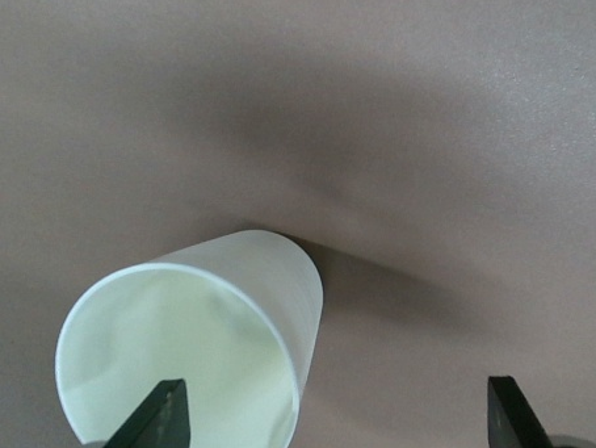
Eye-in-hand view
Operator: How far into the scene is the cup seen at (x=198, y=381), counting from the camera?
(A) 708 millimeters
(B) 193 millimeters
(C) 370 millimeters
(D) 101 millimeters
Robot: B
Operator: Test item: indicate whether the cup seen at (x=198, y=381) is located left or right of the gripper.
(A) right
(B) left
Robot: B
